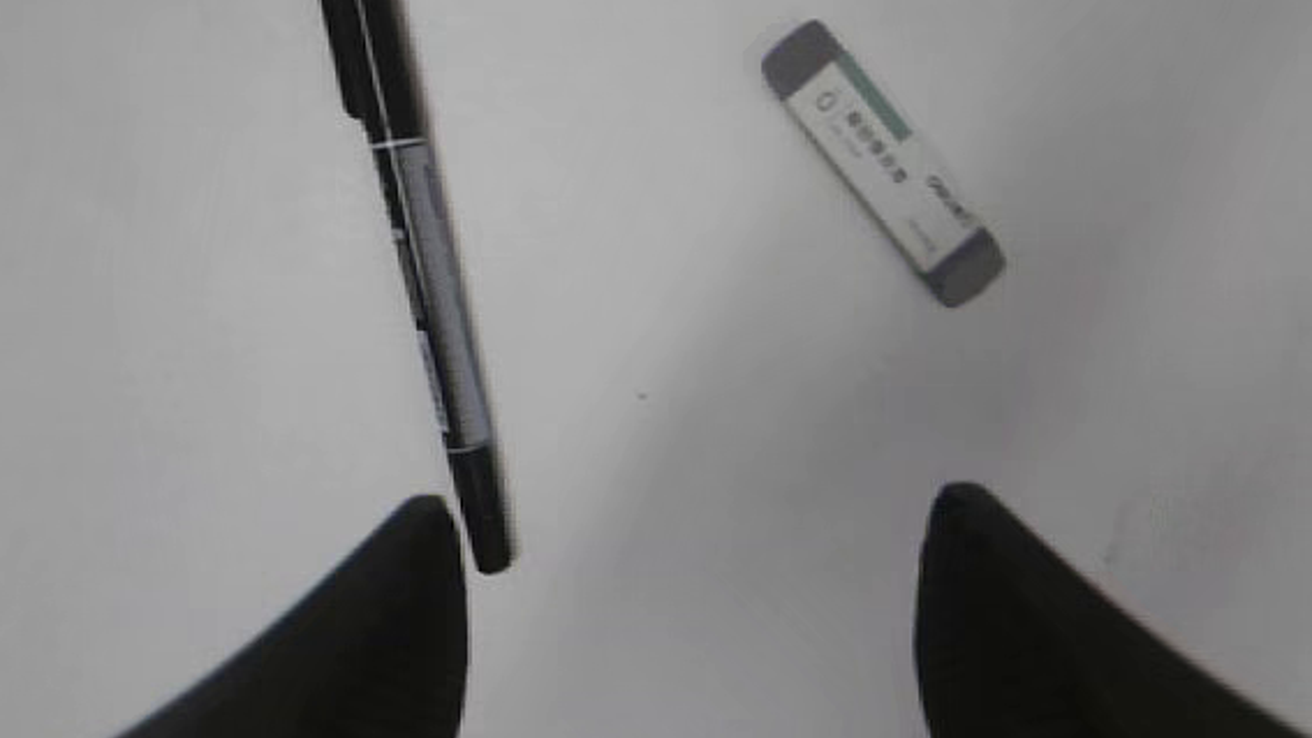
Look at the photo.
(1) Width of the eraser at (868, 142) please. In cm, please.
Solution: roughly 1.6 cm
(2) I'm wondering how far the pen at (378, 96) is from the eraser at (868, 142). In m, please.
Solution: Somewhere around 0.095 m.
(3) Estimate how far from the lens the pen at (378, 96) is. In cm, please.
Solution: Its depth is about 21.8 cm.
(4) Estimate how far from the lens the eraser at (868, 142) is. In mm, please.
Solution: The depth is 222 mm.
